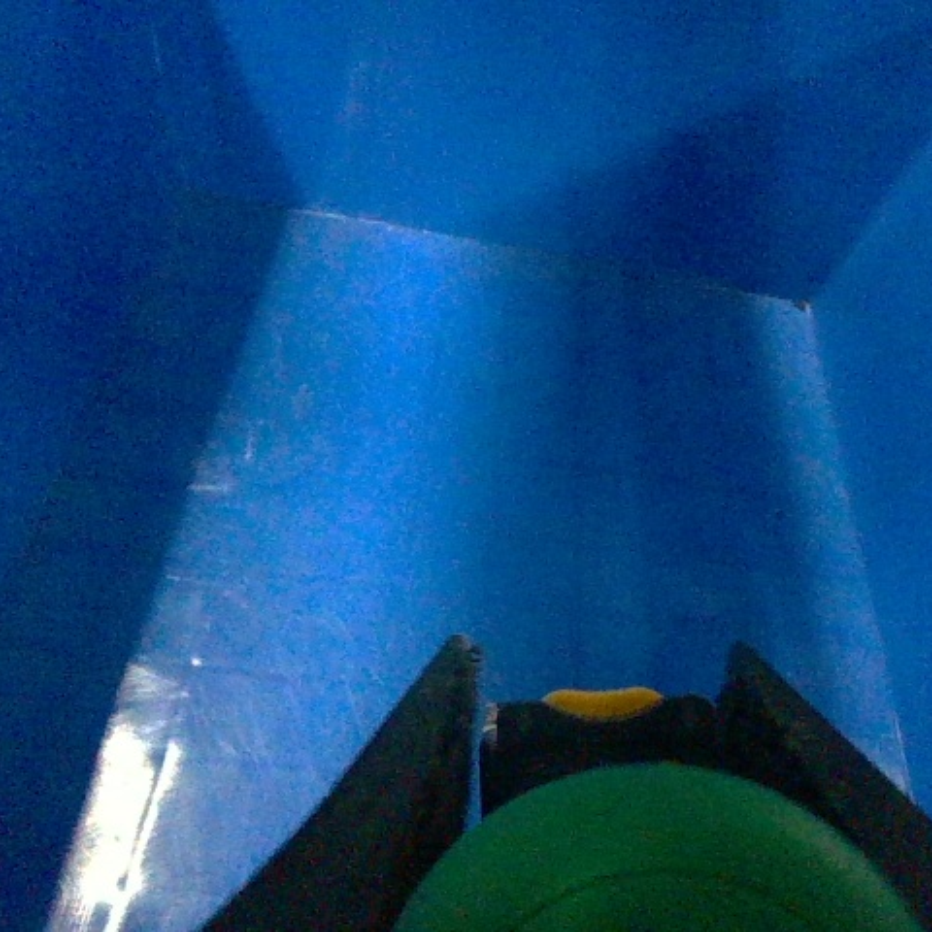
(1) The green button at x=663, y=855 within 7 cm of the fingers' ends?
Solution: yes
